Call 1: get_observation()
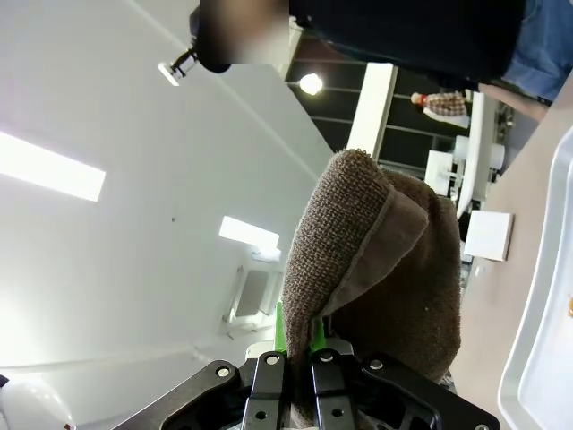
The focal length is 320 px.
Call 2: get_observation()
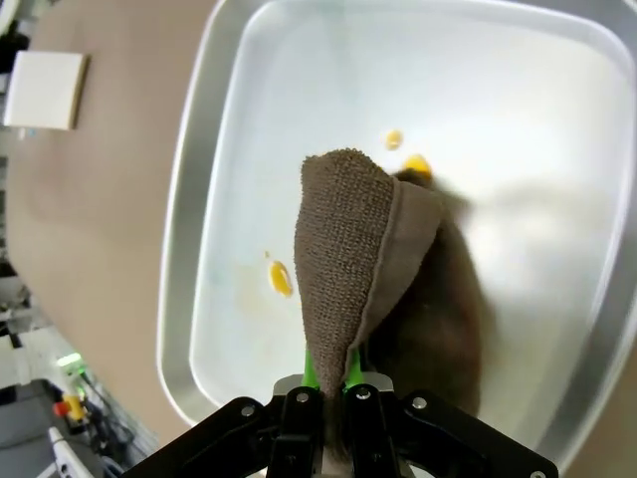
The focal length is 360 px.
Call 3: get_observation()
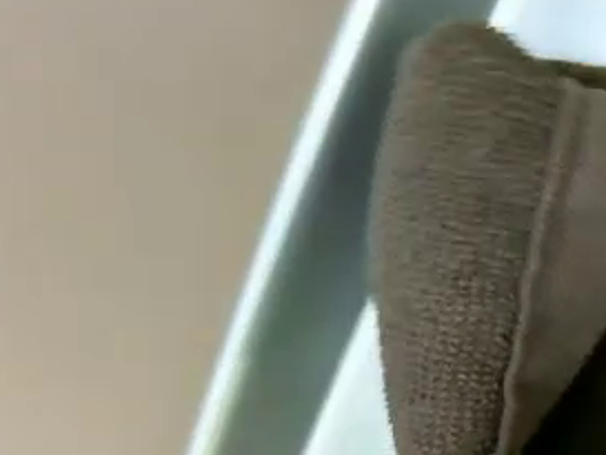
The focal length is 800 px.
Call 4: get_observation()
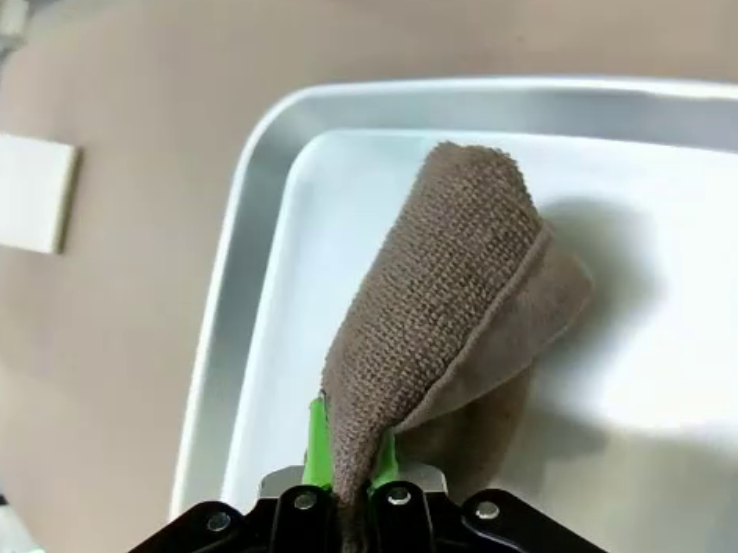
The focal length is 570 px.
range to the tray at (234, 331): 0.31 metres
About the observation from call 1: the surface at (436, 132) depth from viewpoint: 5.20 metres
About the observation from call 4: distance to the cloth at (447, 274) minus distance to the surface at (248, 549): 0.02 metres
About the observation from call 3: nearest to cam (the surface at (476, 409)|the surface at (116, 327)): The surface at (476, 409)
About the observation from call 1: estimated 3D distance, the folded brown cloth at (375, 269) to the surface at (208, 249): 2.62 metres
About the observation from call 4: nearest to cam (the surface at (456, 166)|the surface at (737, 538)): The surface at (456, 166)
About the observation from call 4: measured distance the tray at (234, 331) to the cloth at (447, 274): 0.22 metres
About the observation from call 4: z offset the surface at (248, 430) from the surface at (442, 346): 0.20 metres
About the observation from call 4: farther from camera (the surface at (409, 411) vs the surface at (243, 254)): The surface at (243, 254)
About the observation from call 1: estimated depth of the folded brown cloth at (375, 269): 0.11 metres
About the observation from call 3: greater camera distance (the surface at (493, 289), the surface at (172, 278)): The surface at (172, 278)
